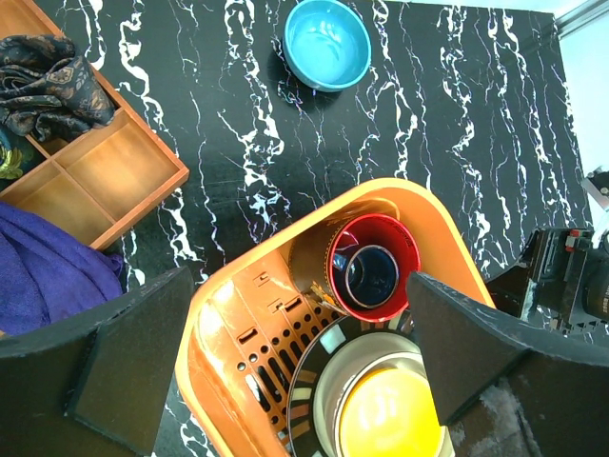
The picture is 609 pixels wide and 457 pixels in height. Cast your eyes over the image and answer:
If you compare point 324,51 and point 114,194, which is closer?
point 114,194

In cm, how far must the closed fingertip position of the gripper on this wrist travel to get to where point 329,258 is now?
18.2

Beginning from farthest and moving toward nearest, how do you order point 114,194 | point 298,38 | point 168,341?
1. point 298,38
2. point 114,194
3. point 168,341

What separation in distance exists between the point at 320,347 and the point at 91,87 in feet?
1.080

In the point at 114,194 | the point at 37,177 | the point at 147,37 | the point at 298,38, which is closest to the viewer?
the point at 37,177

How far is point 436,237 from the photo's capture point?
0.372 meters

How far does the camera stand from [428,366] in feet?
0.413

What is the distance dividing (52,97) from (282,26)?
0.300 m

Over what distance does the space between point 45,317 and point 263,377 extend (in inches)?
8.92

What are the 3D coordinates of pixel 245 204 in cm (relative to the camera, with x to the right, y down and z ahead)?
(-7.3, -3.4, 45.5)

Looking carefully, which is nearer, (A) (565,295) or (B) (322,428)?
(A) (565,295)

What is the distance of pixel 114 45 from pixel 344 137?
0.297 metres

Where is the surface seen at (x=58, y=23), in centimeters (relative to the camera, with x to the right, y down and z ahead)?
(-26.8, -22.6, 39.8)

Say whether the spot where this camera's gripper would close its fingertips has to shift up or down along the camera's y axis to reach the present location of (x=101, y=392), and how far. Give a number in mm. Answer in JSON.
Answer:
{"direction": "down", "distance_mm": 17}

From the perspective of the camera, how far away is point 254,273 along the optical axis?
430mm

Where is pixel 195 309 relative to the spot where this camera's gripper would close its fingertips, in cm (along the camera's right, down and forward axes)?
(-7.6, 3.6, 11.3)

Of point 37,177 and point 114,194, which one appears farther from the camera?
point 114,194

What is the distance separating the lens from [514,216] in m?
0.606

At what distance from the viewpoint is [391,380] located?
1.179 ft

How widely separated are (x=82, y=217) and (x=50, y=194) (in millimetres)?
38

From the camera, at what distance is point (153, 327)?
11.1 cm

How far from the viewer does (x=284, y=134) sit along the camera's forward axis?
1.571ft

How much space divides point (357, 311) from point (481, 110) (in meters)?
0.436

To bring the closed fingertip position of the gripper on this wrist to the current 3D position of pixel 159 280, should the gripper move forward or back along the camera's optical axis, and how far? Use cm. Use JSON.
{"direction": "back", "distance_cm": 2.3}

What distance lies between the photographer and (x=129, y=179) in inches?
16.02

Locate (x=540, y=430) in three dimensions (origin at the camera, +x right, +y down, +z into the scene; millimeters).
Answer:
(44, 37, 68)

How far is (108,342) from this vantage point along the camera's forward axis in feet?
0.280
